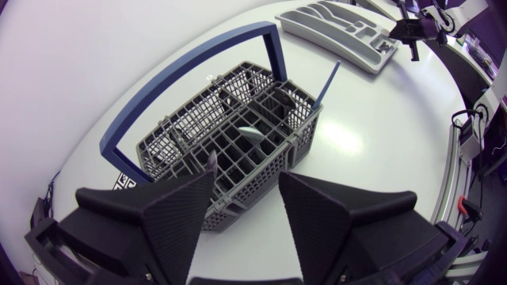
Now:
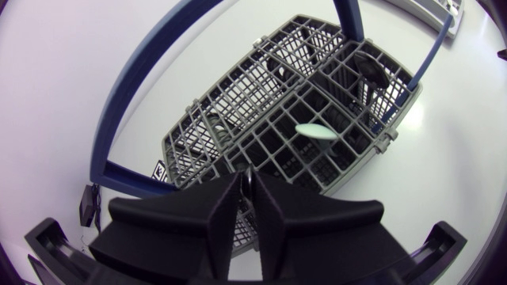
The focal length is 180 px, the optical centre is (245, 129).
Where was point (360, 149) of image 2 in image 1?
[278, 143]
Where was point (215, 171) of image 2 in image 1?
[183, 163]
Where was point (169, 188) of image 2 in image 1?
[147, 178]
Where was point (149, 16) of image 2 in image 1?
[120, 38]
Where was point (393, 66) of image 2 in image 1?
[304, 96]
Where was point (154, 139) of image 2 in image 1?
hidden
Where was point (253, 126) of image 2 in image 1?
[210, 132]
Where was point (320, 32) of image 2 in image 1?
[258, 75]
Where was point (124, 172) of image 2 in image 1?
[123, 155]
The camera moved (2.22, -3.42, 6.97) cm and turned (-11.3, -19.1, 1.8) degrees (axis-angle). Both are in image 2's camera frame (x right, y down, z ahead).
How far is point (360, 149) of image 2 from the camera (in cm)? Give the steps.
In image 1: (278, 143)
Lens distortion: too large to triangulate
Depth by eye ≈ 9.7 cm
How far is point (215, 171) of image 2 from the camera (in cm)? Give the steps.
In image 1: (183, 163)
Lens distortion: small
Without the rotation = (183, 163) rotated by (11.3, 19.1, -1.8) degrees = (246, 127)
Disparity in y = 127 - 171 = -44 px
Pixels from centre = 127 - 129 = -2 px
Depth = (focal length × move down - pixels from centre × move ahead) / disparity = (180 × (-3.42) - (-2) × 6.97) / (-44) = (-615.6 - (-13.94)) / (-44) = -601.66 / (-44) = 13.7 cm
